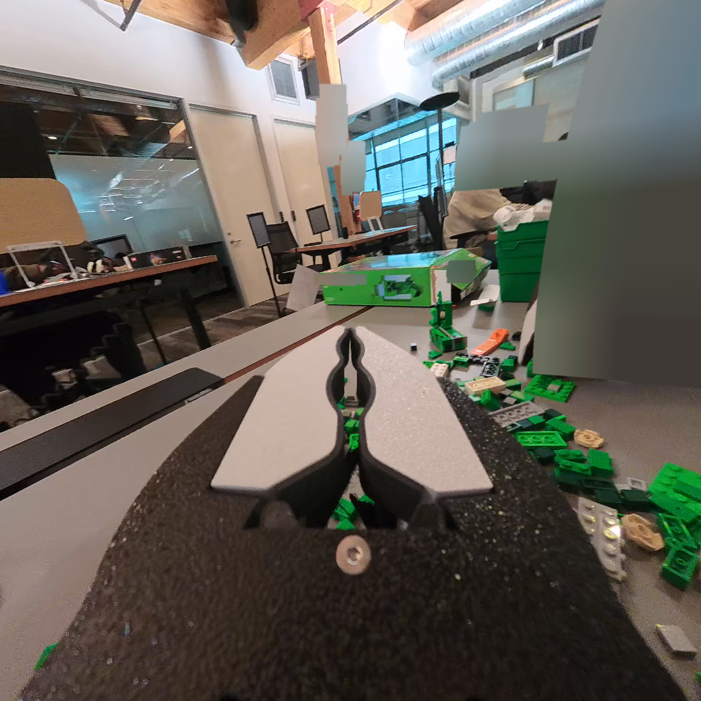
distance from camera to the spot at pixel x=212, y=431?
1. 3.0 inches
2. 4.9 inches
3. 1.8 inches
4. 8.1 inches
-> 1. 3.0 inches
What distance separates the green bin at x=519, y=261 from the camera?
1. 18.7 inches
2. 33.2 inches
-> 1. 18.7 inches
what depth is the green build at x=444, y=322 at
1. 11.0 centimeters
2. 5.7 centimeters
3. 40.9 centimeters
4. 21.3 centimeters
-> 3. 40.9 centimeters
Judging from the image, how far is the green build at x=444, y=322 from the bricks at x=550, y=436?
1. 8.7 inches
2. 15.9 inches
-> 1. 8.7 inches
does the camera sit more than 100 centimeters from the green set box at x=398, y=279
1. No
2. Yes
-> 1. No
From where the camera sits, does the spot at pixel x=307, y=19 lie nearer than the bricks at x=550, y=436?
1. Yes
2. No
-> 2. No
